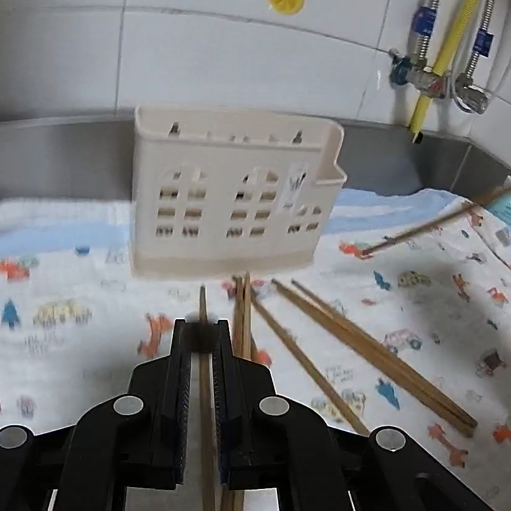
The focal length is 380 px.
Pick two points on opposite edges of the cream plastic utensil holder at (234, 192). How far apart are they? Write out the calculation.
Real size ~ 15.3 cm
Opposite edges: (237, 272), (241, 111)
Size in the image = sqrt((241 - 237)**2 + (272 - 111)**2) = 161 px
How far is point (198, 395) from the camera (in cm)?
26.5
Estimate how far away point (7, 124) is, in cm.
32.4
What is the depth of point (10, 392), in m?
0.234
